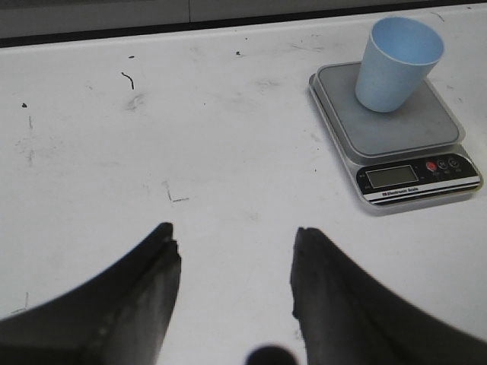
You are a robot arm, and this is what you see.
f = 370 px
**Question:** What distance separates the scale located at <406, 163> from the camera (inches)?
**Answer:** 16.4

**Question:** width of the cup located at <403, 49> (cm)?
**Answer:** 6.4

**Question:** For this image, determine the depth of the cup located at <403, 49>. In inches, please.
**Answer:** 16.1

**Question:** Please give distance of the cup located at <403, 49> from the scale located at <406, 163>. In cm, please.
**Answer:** 12.4

